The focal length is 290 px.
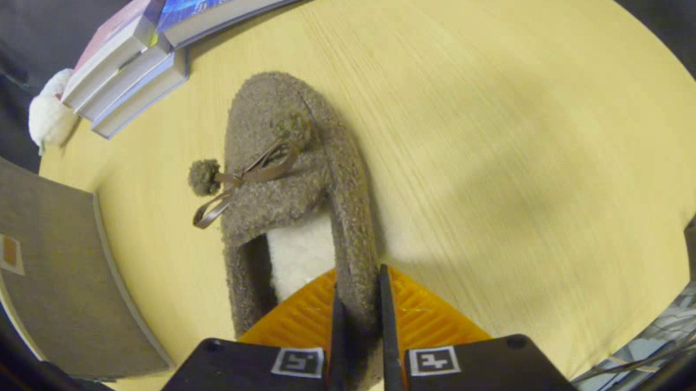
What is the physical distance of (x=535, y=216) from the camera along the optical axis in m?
0.186

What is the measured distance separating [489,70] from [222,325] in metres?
0.367

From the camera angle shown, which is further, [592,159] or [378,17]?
[378,17]

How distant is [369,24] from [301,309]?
31.4 cm

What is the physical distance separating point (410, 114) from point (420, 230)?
110 mm

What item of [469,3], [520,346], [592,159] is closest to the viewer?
[520,346]

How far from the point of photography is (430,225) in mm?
202

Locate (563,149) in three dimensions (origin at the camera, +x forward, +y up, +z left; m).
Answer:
(0.192, 0.040, -0.184)

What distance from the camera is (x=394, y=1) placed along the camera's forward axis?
272mm

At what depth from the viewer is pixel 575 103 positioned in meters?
0.199

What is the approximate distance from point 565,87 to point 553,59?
0.149ft

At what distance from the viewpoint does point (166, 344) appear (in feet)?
0.723

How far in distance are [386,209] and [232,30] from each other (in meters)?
0.351

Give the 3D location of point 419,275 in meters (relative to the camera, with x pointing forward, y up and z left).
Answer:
(0.193, -0.066, -0.049)

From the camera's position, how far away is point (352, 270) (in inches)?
5.24

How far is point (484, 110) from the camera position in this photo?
216 mm

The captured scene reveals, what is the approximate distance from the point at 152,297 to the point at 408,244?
10.61 inches

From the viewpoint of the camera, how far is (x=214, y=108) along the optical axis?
0.281m

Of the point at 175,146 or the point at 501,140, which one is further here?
the point at 175,146

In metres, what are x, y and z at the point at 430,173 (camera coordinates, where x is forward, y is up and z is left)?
(0.212, 0.019, -0.063)

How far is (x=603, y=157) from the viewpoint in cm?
18.1

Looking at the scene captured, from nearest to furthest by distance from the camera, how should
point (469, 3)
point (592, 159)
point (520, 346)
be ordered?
point (520, 346) → point (592, 159) → point (469, 3)

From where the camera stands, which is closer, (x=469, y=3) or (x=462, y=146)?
(x=462, y=146)
